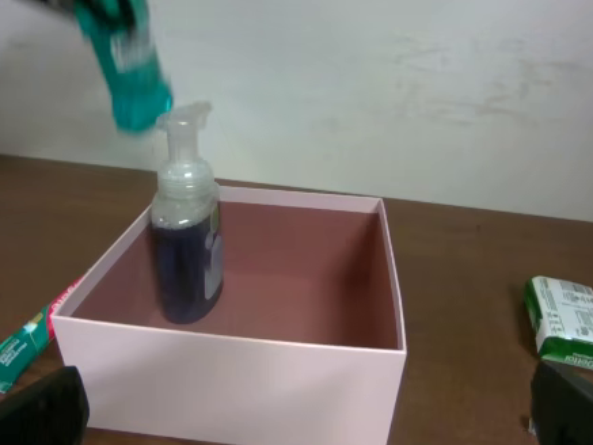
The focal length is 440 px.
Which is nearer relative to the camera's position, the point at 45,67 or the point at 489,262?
the point at 489,262

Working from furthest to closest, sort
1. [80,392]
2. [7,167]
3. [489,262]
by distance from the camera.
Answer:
[7,167] → [489,262] → [80,392]

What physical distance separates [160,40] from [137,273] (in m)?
0.385

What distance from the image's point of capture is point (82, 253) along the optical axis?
465 millimetres

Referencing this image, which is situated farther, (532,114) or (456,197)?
(456,197)

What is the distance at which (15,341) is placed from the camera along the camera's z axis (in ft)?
1.075

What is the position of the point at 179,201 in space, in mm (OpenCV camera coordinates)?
(-88, -16, 332)

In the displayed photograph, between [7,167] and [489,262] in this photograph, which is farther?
[7,167]

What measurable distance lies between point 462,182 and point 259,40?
0.325 m

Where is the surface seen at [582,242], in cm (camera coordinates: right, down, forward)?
(34.8, 2.4, 52.9)

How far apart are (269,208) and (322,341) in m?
0.126

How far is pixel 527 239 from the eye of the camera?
1.741 ft

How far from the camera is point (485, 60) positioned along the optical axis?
0.519 metres

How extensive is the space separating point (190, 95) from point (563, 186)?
20.20 inches

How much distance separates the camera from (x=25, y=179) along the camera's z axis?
632mm

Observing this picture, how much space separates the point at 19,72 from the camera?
0.650 meters

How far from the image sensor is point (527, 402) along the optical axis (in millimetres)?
312

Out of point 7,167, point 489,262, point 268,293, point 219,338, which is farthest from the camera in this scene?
point 7,167

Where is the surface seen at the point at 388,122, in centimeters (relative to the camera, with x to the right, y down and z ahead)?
(12.1, -13.0, 57.7)

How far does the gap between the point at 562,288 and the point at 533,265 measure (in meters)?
0.090

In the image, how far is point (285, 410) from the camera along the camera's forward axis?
248 mm

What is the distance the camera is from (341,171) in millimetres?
622

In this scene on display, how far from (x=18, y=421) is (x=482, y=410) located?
307mm
